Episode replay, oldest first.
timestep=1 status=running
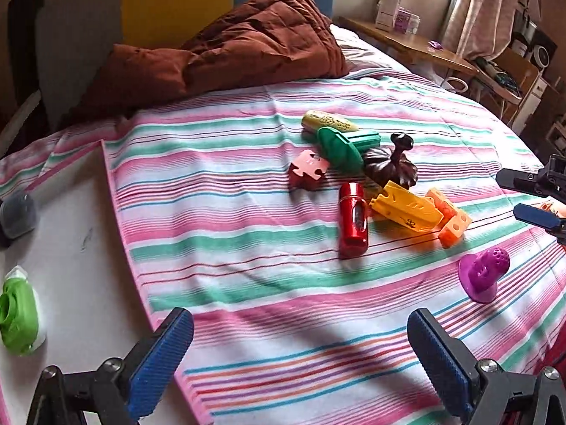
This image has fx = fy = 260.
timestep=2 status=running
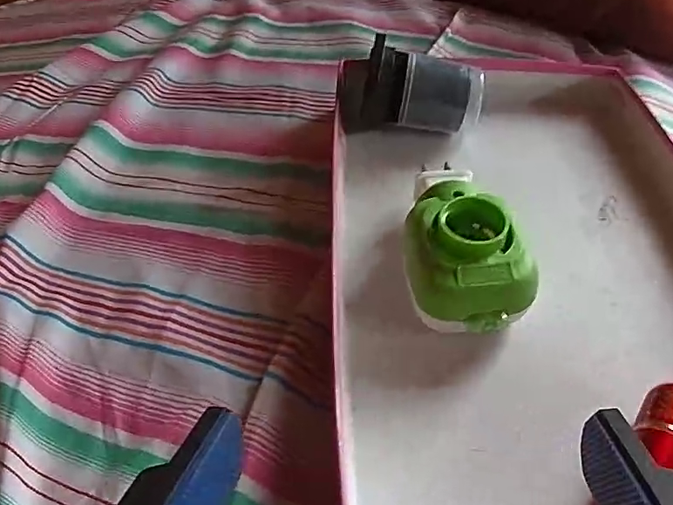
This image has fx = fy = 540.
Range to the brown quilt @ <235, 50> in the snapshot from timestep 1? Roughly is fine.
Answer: 320 mm
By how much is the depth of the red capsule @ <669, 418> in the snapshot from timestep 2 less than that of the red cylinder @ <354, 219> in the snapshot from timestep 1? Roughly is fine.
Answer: 47 mm
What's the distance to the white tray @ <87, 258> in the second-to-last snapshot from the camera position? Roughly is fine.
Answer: 173 mm
